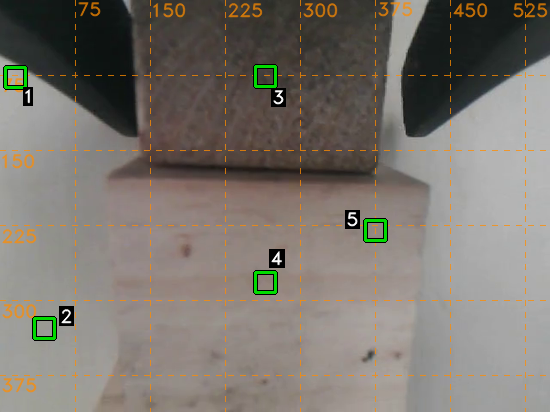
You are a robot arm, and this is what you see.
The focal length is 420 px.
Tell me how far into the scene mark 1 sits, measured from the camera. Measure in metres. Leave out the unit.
0.114
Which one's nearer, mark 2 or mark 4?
mark 4
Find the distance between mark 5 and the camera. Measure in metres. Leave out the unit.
0.073
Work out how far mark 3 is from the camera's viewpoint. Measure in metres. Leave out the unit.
0.071
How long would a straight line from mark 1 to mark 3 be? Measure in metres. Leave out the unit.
0.081
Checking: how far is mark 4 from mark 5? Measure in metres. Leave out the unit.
0.021
